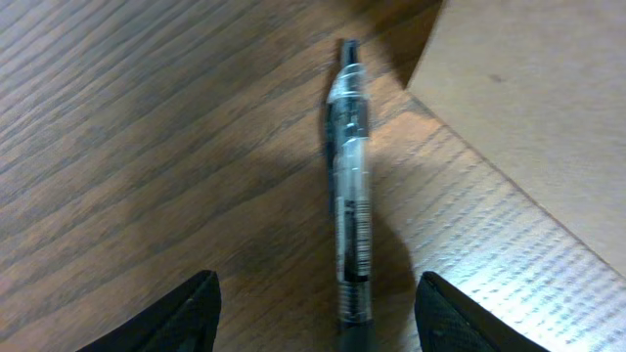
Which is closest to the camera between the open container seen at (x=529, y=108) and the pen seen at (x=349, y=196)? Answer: That would be the open container.
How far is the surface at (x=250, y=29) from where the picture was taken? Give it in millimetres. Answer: Looks like 116 millimetres.
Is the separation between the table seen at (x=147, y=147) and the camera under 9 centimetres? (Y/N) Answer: N
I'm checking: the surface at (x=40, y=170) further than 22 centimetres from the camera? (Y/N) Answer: N
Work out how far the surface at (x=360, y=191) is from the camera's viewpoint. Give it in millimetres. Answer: Looks like 99 millimetres.
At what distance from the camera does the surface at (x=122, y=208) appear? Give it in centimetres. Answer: 11.5 centimetres or so.
